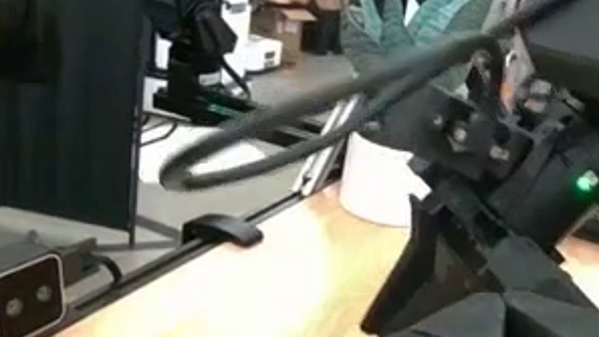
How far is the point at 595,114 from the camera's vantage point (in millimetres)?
283

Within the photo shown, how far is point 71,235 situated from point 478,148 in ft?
6.69

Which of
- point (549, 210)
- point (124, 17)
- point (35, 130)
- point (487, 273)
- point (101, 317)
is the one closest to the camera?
point (487, 273)

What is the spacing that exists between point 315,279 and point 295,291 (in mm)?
26

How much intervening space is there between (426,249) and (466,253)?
0.04 metres

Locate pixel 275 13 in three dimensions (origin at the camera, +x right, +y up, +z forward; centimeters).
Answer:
(-11.9, 92.7, 408.8)

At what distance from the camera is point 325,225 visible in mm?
589

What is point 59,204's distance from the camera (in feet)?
7.27

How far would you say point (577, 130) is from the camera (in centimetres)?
28.7

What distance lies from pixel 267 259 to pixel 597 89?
1.073 feet

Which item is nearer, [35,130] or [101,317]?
[101,317]

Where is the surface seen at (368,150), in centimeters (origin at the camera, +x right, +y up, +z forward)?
(6.4, 1.6, 59.9)

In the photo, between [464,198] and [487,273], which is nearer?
[487,273]

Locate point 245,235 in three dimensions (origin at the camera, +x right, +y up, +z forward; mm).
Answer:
(-40, -54, 540)

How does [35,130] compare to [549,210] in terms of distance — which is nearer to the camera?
[549,210]

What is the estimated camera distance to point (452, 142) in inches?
11.22

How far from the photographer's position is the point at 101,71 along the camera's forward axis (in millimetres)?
2016

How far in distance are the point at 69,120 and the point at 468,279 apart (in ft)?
6.44

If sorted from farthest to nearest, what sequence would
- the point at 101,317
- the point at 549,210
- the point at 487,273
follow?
the point at 101,317
the point at 549,210
the point at 487,273

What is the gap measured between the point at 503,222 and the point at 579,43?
9.7cm

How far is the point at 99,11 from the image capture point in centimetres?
194.7

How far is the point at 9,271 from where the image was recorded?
0.37m

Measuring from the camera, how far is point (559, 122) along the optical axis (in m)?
0.29
